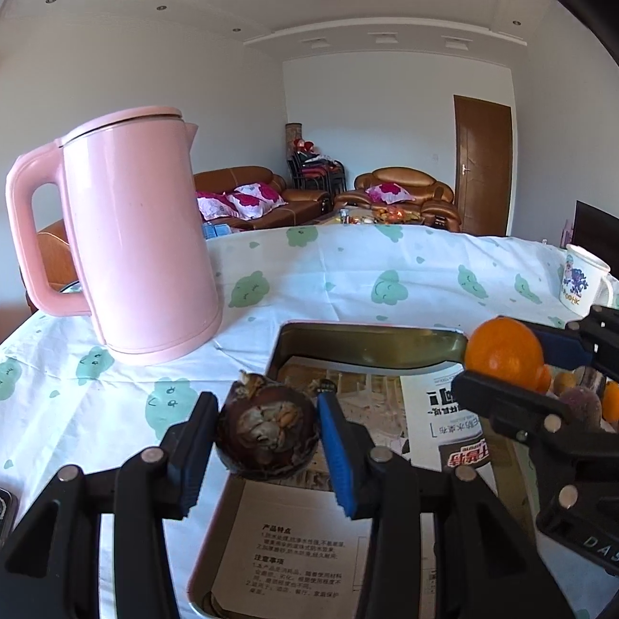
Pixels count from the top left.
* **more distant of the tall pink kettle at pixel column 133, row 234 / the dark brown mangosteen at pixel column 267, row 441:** tall pink kettle
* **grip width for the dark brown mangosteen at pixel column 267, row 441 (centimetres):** 3.8
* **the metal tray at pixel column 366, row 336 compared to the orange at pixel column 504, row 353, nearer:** orange
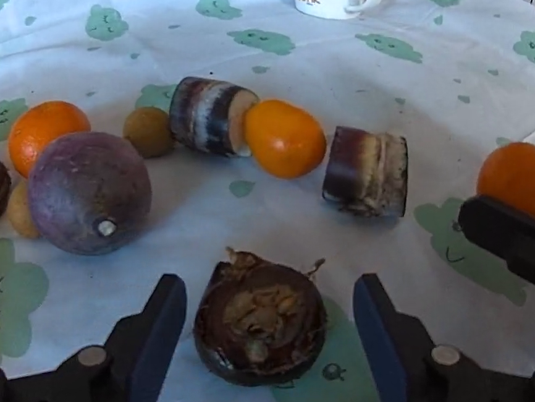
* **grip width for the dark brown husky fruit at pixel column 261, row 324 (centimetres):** 4.0
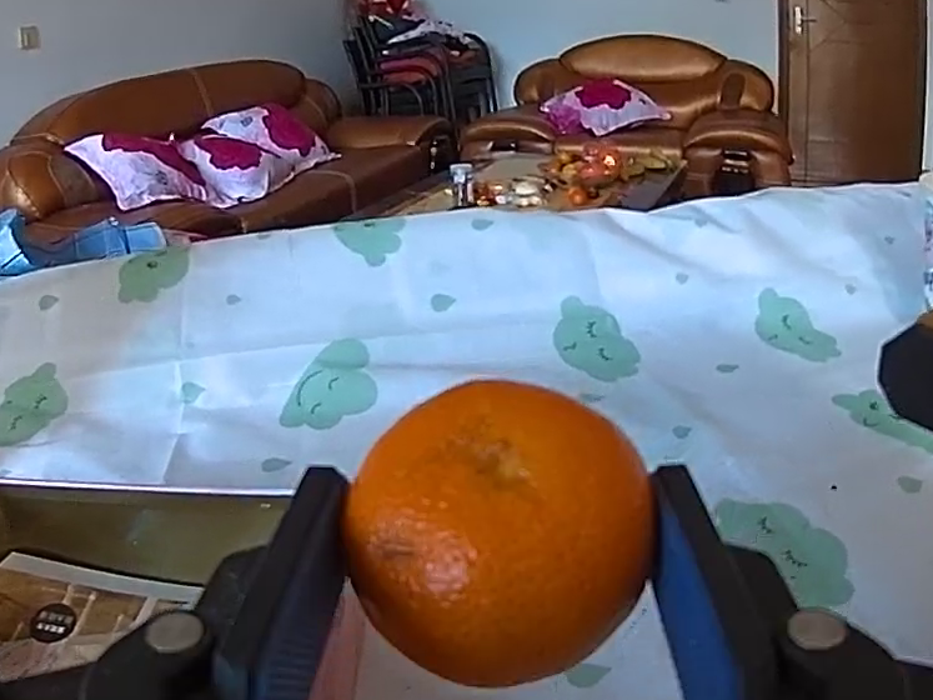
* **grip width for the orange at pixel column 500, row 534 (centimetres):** 4.3
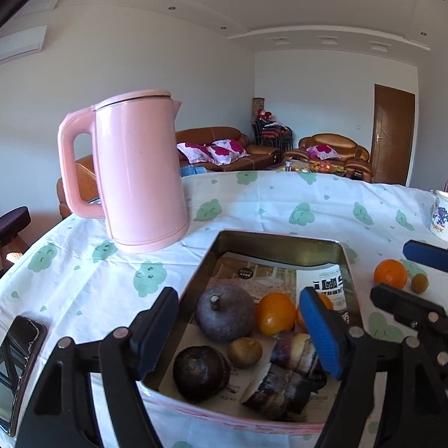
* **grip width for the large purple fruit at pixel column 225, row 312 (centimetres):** 4.9
